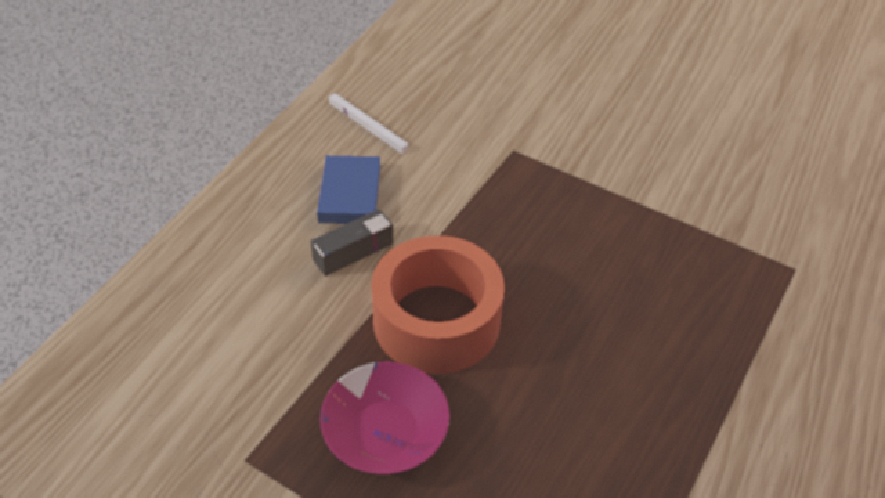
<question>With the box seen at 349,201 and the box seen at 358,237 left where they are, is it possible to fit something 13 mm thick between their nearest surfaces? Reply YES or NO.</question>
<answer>NO</answer>
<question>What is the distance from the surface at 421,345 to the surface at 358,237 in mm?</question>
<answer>133</answer>
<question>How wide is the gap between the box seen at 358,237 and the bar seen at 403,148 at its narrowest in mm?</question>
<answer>104</answer>
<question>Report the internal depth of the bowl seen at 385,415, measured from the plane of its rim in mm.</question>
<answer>18</answer>
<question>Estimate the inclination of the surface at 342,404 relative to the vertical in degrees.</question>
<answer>51</answer>
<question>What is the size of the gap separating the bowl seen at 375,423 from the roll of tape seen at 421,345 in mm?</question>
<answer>13</answer>
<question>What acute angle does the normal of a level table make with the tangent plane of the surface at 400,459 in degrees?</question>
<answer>53</answer>
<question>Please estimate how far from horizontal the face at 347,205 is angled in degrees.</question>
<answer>1</answer>
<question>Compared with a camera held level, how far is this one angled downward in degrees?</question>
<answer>48</answer>
